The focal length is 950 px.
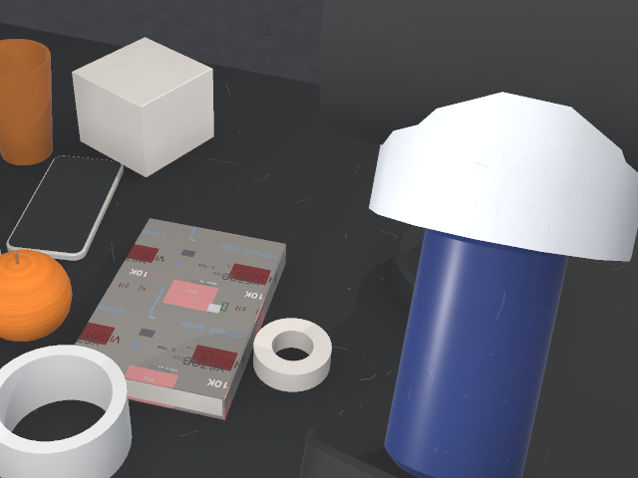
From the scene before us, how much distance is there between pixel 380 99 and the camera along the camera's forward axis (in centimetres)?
25.3

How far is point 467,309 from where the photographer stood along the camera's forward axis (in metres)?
0.265

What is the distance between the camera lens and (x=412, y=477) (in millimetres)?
276

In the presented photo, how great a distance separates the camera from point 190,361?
0.699 m

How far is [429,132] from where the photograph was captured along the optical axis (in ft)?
0.828

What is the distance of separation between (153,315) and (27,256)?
10.4 centimetres

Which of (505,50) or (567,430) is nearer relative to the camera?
(505,50)

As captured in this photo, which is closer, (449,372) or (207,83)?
(449,372)

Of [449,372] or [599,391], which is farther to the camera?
[599,391]

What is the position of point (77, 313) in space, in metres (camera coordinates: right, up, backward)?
(-0.195, -0.060, -0.764)

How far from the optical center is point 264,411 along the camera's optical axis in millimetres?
697

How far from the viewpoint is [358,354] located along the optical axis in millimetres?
747

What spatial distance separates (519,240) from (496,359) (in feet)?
0.130

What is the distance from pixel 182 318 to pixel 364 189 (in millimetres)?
259

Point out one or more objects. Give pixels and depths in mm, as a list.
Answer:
- box [145, 105]: 862 mm
- phone [67, 207]: 855 mm
- book [185, 315]: 737 mm

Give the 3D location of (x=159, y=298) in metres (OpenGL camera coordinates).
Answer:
(-0.127, -0.047, -0.750)

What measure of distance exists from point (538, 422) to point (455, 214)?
0.494 metres

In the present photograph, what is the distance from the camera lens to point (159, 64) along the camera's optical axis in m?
0.919
